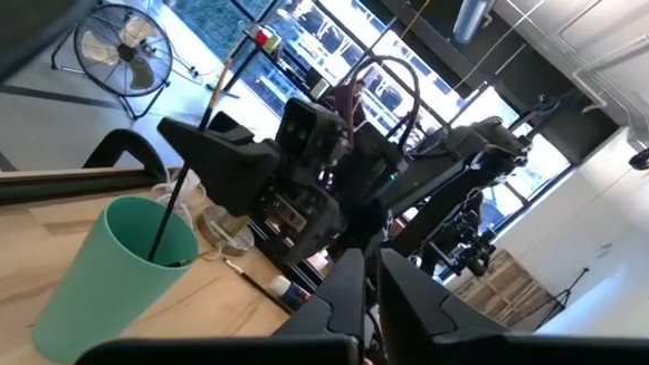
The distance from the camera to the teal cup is 25.2cm.
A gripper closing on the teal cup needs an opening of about 6.1cm.
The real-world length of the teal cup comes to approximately 14.2cm.
